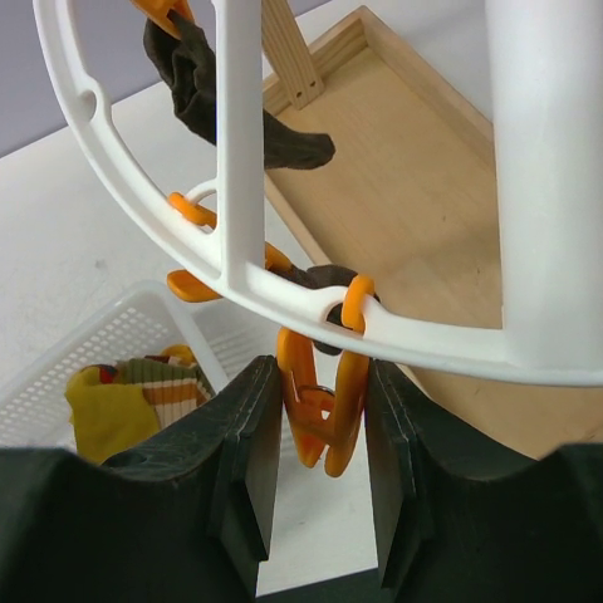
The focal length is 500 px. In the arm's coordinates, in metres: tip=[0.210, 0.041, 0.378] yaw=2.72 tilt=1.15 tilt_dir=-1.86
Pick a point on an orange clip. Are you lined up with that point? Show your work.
Orange clip: pixel (307, 401)
Going straight down, the gripper lands at: (315, 362)
Offset right in the image ≈ -0.001 m
Offset up in the image ≈ -0.012 m
Image right, in the arm's axes = (cos(yaw), sin(yaw)) = (cos(2.72), sin(2.72)) = (-0.912, 0.409)
Image up, in the arm's axes = (-sin(yaw), cos(yaw)) = (-0.409, -0.912)
Move = offset right × image right + offset up × image up = -0.001 × (-0.912, 0.409) + (-0.012) × (-0.409, -0.912) = (0.006, 0.011) m
New position = tip + move = (0.210, 0.041) + (0.006, 0.011) = (0.216, 0.052) m
Distance to move = √(0.006² + 0.011²) = 0.013 m
Lined up (within 0.02 m)? 0.013 < 0.02, so yes
